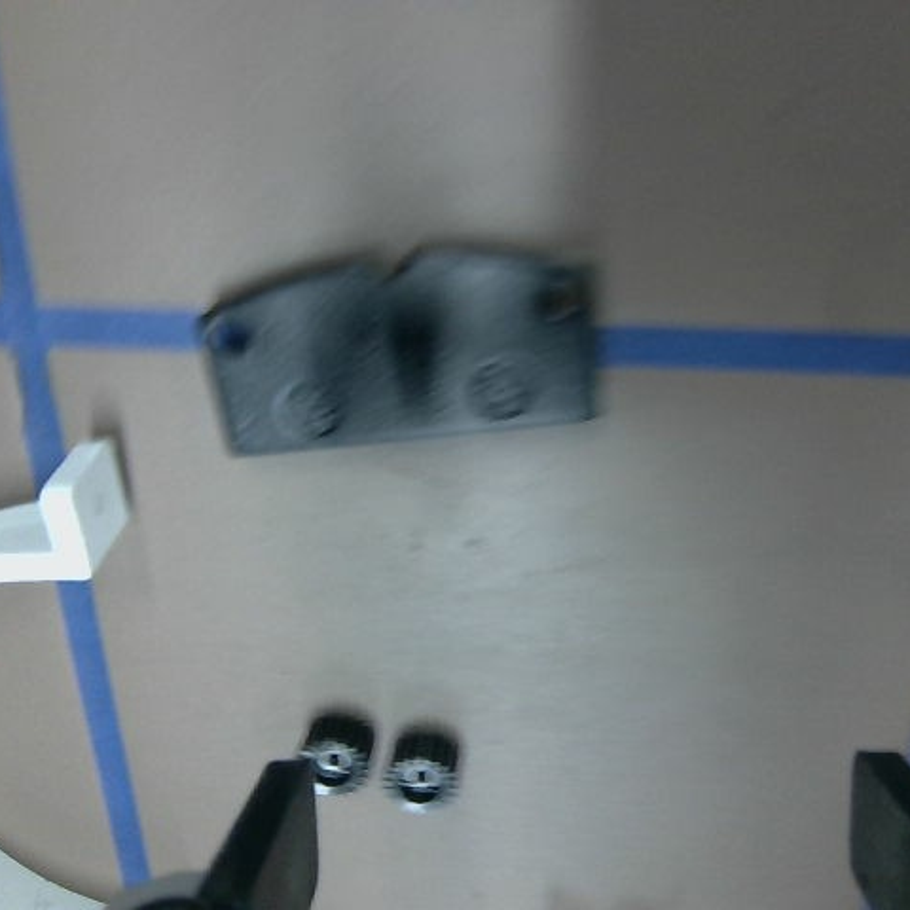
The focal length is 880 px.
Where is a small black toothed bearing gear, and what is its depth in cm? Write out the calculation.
Location: (338, 747)
Endpoints: (337, 715), (337, 793)
Span in pixels = 793 − 715 = 78 px
True span ≈ 2.2 cm
Distance from the camera = focal length × true span / span in pixels = 880 × 2.2 / 78 = 24.8 cm
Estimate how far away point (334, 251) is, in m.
0.200
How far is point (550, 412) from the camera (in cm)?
20.3
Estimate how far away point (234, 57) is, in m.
0.184
